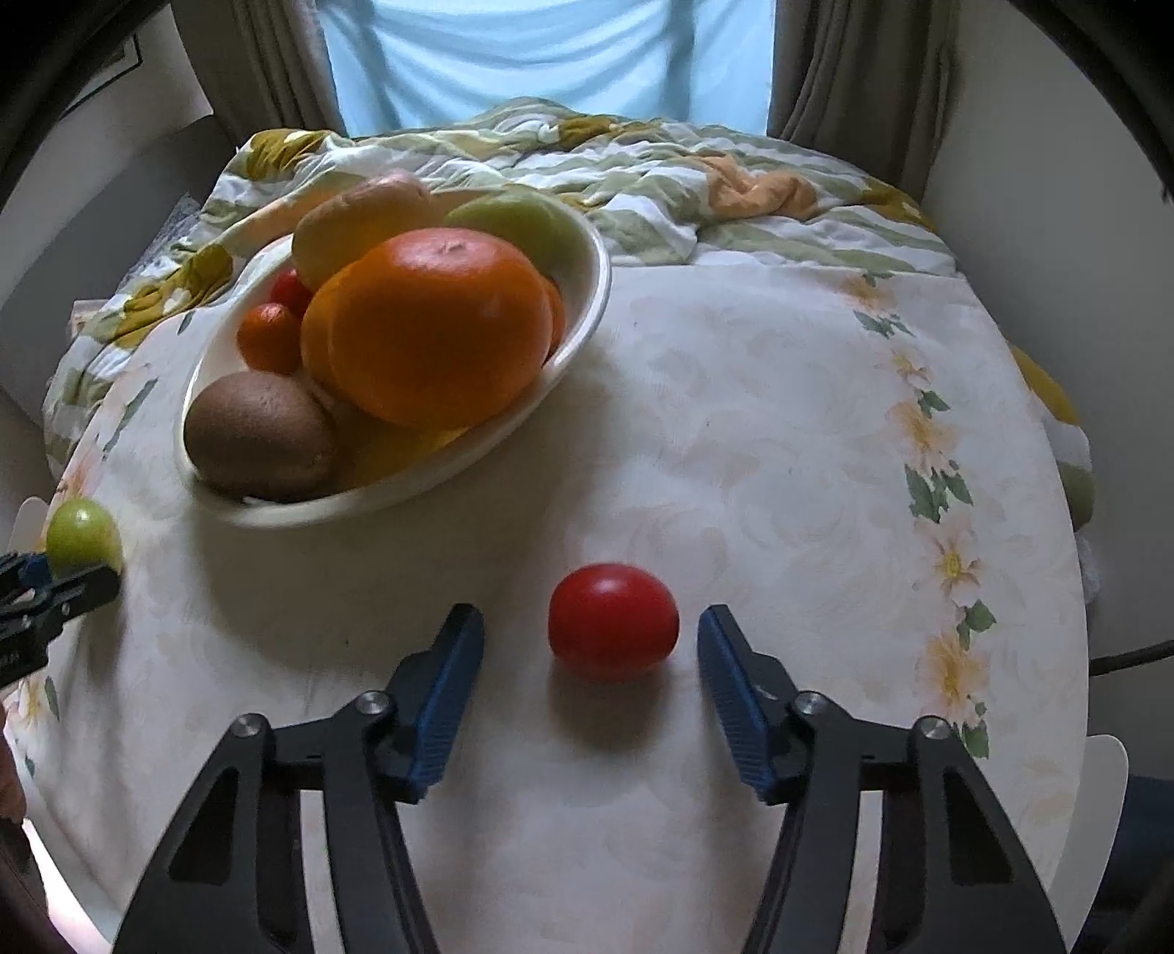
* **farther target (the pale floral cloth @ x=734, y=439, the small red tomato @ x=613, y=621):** pale floral cloth
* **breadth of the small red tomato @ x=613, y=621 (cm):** 3.2
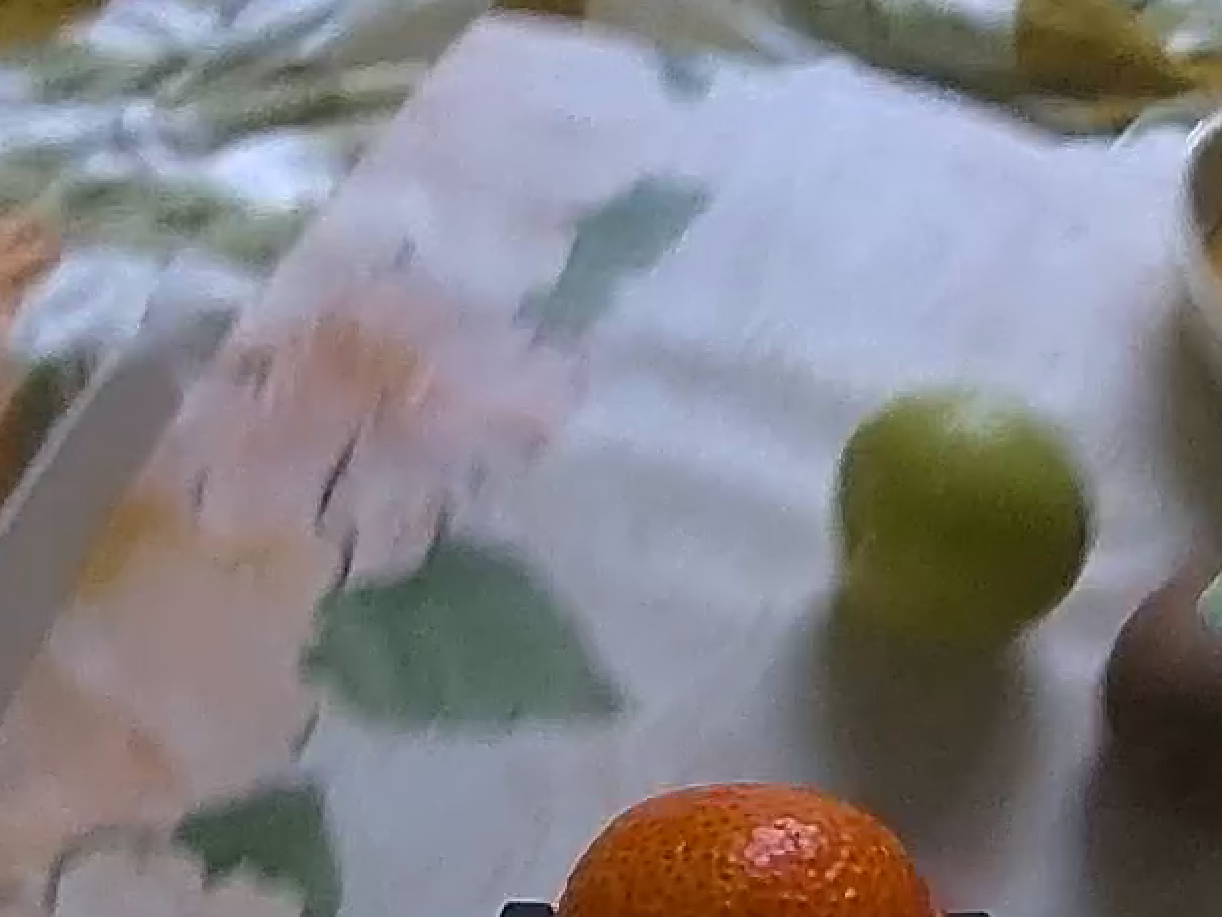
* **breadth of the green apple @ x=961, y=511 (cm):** 5.2
